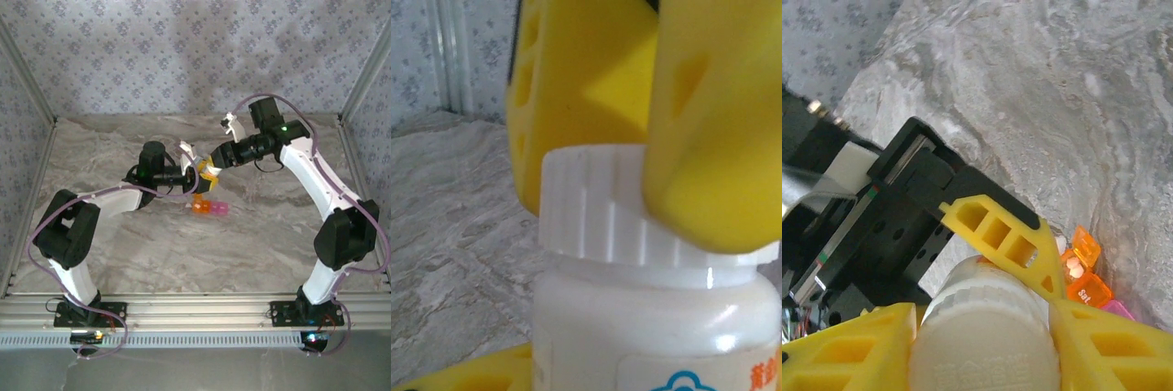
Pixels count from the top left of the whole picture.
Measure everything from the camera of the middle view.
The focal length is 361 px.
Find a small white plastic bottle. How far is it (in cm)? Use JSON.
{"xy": [655, 338], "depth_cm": 4.7}
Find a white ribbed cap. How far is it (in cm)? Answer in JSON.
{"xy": [600, 224], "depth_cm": 4.8}
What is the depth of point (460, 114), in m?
0.678
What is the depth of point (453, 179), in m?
0.465
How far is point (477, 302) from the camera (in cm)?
32.3
